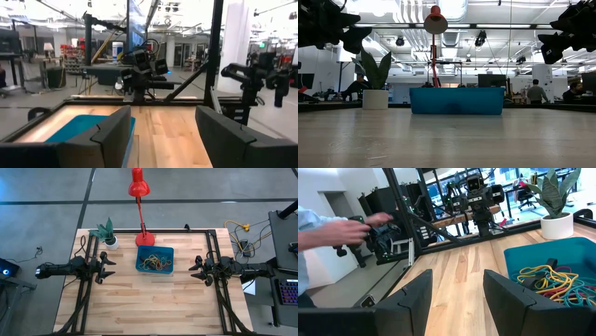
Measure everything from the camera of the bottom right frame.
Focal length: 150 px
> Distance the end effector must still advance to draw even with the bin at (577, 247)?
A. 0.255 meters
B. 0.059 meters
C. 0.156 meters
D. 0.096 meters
A. 0.255 meters
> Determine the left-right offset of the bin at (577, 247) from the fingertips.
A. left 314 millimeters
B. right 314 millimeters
B. right 314 millimeters
